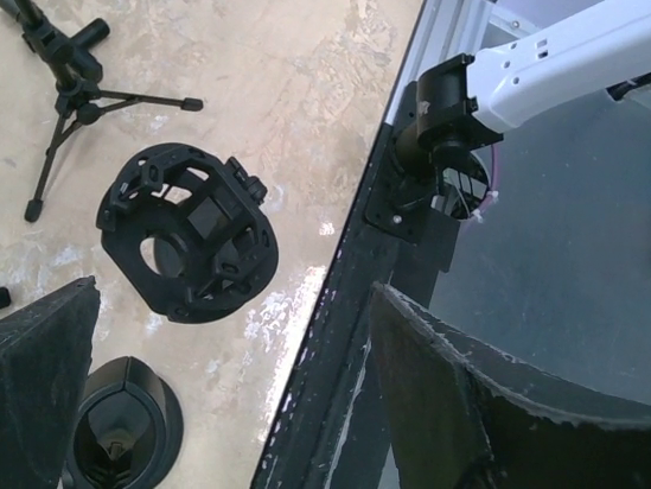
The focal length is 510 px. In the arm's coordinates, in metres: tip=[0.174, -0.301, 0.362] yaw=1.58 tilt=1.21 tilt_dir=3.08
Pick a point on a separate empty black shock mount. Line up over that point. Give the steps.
Separate empty black shock mount: at (190, 230)
Going straight down, the gripper lands at: (170, 365)
Gap right in the image ≈ -0.002 m
Gap up in the image ≈ 0.070 m
Image right, in the arm's axes = (cos(yaw), sin(yaw)) = (cos(1.58), sin(1.58)) = (-0.009, 1.000)
Image up, in the arm's axes = (-sin(yaw), cos(yaw)) = (-1.000, -0.009)
Move = gap right × image right + gap up × image up = -0.002 × (-0.009, 1.000) + 0.070 × (-1.000, -0.009) = (-0.070, -0.003) m
Goal = tip + move = (0.174, -0.301) + (-0.070, -0.003) = (0.104, -0.304) m
Distance to move = √((-0.070)² + (-0.003)²) = 0.070 m
Lined up before the move (within 0.02 m)? 0.070 ≥ 0.02, so no
